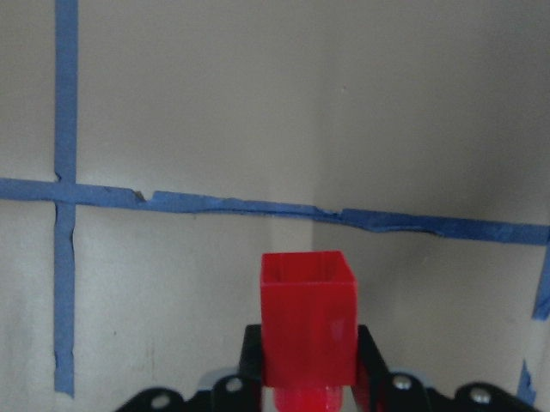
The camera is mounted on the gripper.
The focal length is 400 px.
**I need to know: is pixel (35, 77) over 10 in from the camera? Write 1 for yes and 0 for no.**
0

**I'd like the distance from the camera to pixel (290, 204). Give it in inches. Tell me briefly.**
Looks like 7.5 in.

**What depth does the camera see pixel (153, 189) at (inches)? Tell me briefly.**
7.4 in or so.

**Based on this photo, what's the distance between pixel (35, 77) and pixel (290, 204) (inches)? Tell me briefly.**
5.1 in

**does the camera sit more than 3 in from pixel (364, 88)
Write 1 for yes and 0 for no.**
1

